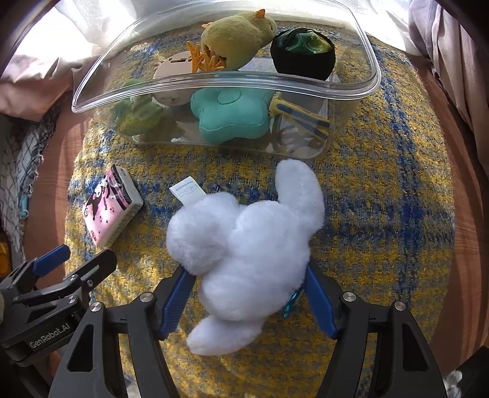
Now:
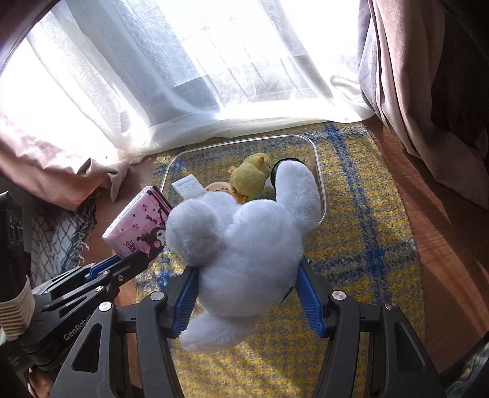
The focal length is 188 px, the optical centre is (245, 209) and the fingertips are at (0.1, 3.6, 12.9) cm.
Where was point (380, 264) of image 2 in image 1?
[416, 232]
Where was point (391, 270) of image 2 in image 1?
[426, 246]
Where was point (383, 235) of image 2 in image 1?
[425, 189]
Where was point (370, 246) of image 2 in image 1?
[409, 197]
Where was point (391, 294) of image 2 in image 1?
[417, 282]
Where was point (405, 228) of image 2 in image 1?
[448, 193]
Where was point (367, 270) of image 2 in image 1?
[399, 235]
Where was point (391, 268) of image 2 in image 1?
[427, 243]
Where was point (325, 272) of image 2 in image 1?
[338, 216]
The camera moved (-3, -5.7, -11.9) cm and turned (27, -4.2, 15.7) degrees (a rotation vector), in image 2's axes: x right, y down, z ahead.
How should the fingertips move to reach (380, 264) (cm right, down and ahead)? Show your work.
Same point in image 1: (416, 232)
Lens distortion: too large to triangulate
Estimated depth ≈ 20.9 cm
Right of the camera ≈ 19.2 cm
Down from the camera ≈ 7.9 cm
From the fingertips = (right, down, depth) − fingertips = (19.2, 7.9, 20.9) − (0.1, 3.6, 12.9) = (19.1, 4.3, 8.0) cm
Between the fingers? no
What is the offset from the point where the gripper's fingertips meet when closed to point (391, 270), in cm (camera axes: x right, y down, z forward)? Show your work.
Same point in image 1: (426, 246)
Lens distortion: too large to triangulate
Estimated depth ≈ 19.8 cm
Right of the camera ≈ 20.9 cm
Down from the camera ≈ 8.8 cm
From the fingertips = (right, down, depth) − fingertips = (20.9, 8.8, 19.8) − (0.1, 3.6, 12.9) = (20.8, 5.2, 6.9) cm
Between the fingers? no
